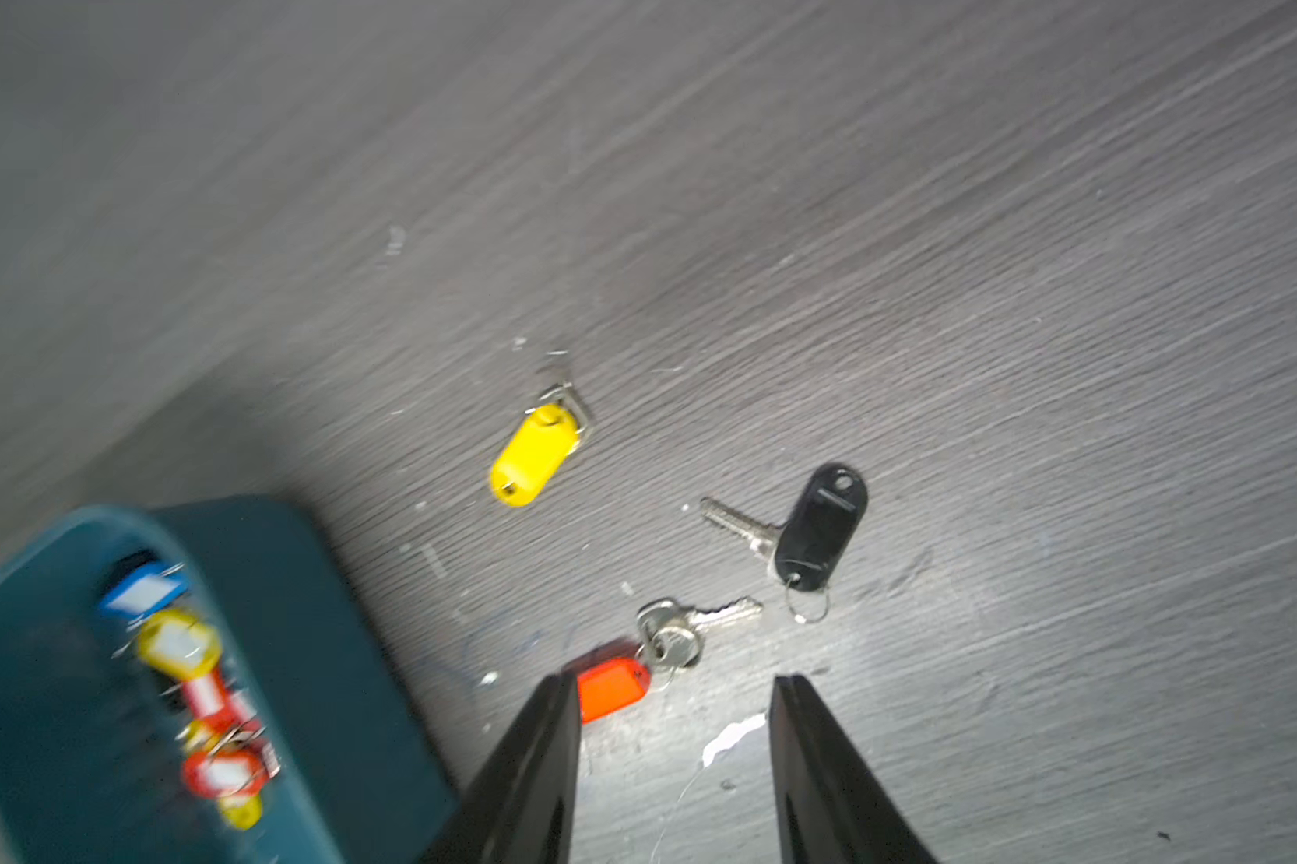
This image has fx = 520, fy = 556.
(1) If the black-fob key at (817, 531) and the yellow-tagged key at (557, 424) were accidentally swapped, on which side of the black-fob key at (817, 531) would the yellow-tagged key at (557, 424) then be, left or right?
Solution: right
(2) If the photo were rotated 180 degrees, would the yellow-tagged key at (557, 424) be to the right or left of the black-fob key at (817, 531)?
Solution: right
